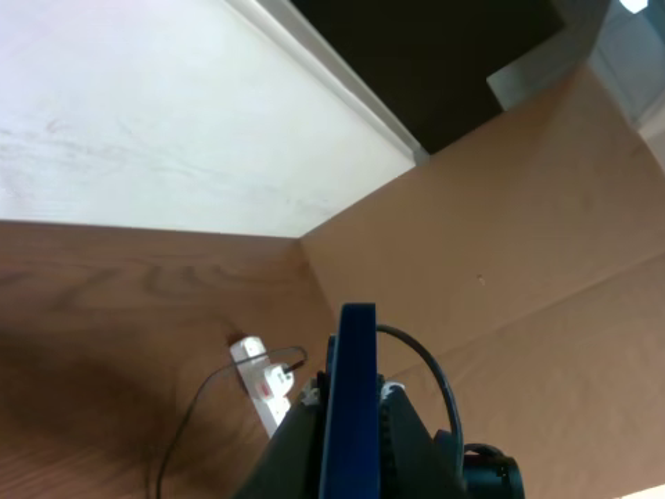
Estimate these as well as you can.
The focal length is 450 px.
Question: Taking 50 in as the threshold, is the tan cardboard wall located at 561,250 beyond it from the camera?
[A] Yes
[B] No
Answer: B

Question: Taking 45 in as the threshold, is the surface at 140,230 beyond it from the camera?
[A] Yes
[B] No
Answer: B

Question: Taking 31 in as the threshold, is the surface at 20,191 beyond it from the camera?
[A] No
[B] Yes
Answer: A

